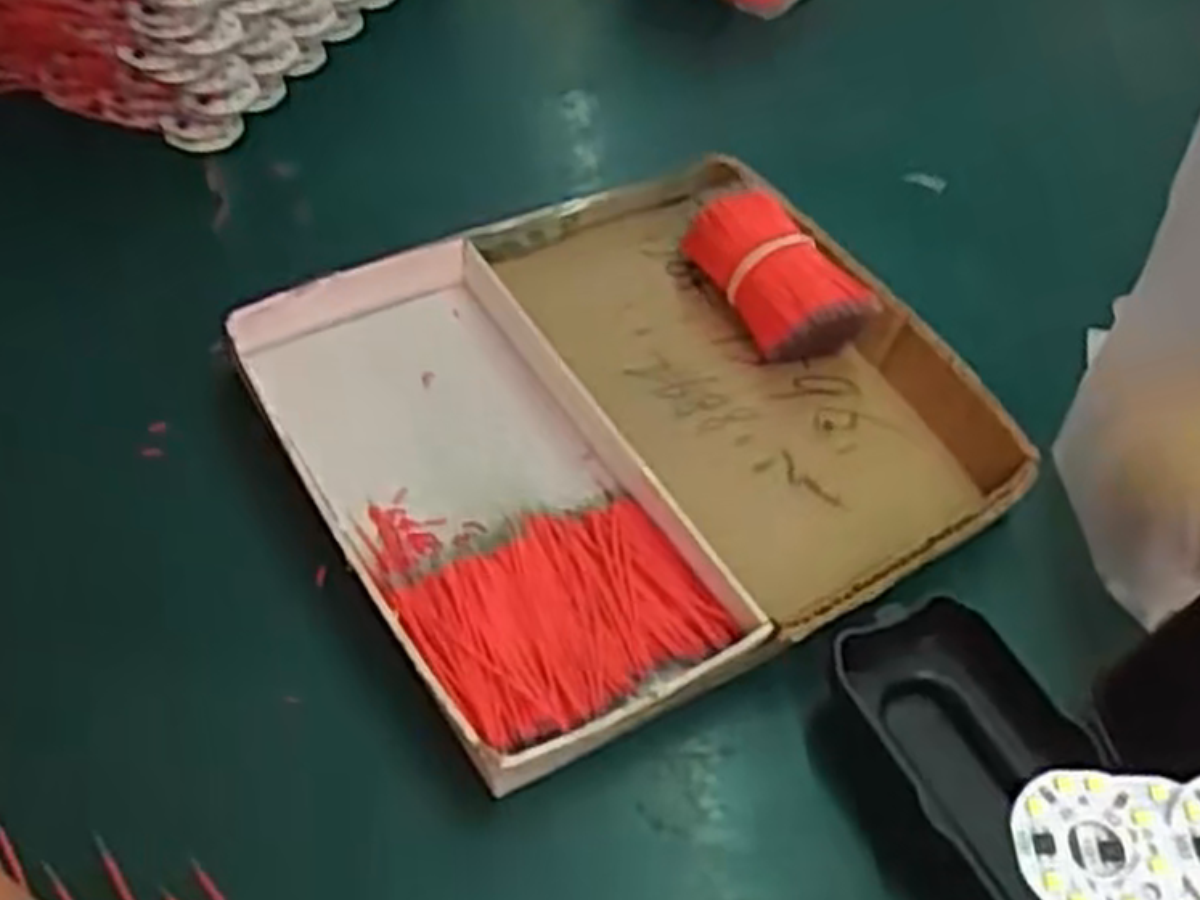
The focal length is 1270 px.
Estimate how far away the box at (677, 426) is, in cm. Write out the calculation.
Opposite edges: (392, 639), (937, 333)
Real span: about 20.9 cm
Span in pixels = sqrt((937 - 392)^2 + (639 - 333)^2) = 625 px
Distance from the camera = focal length * real span / span in pixels = 1270 * 20.9 / 625 = 42.5 cm
